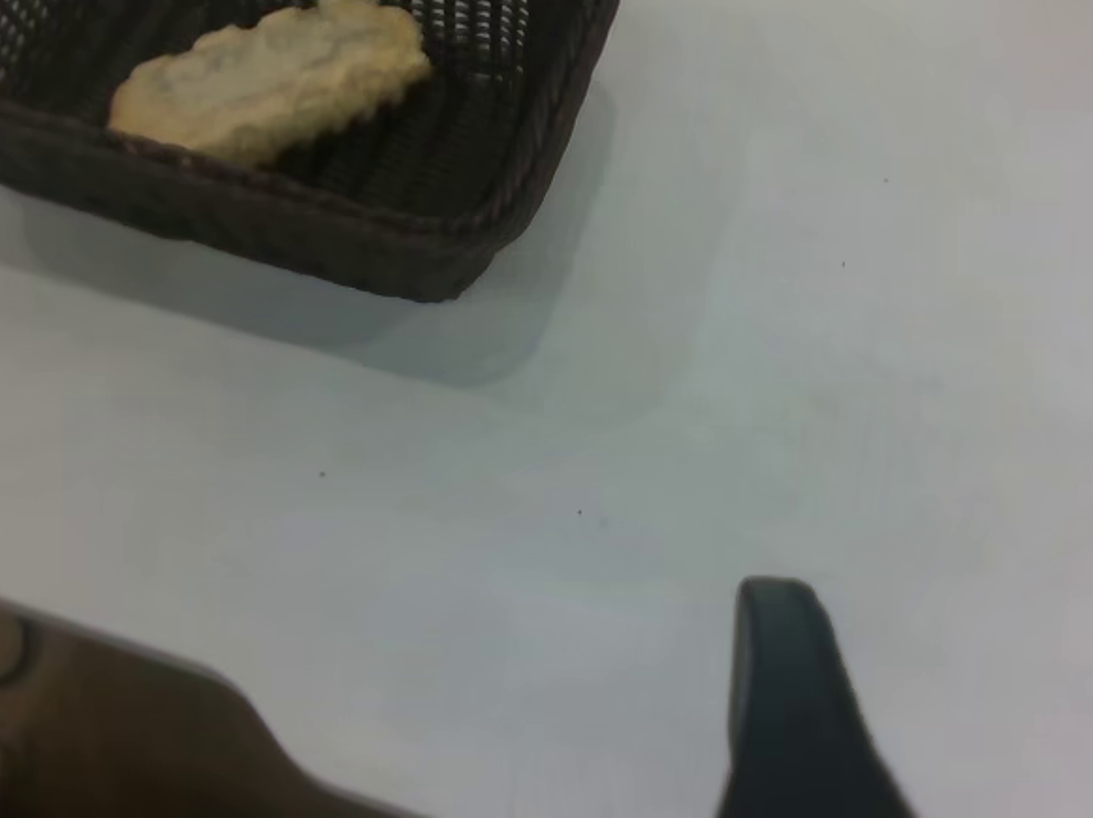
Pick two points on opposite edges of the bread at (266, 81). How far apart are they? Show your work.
Real size ≈ 6.1 cm
Edge pixels: (243, 29), (296, 145)
Size in pixels = √((296 - 243)² + (145 - 29)²) = 128 px
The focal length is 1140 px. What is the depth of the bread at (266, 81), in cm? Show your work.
Depth = focal length × real size / size in pixels = 1140 × 6.1 / 128 = 54.3 cm
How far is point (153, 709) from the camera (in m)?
0.424
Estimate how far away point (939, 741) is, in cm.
42.3
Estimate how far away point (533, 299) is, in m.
0.518
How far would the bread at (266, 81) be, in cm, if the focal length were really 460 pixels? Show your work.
Depth = focal length × real size / size in pixels = 460 × 6.1 / 128 = 21.9 cm
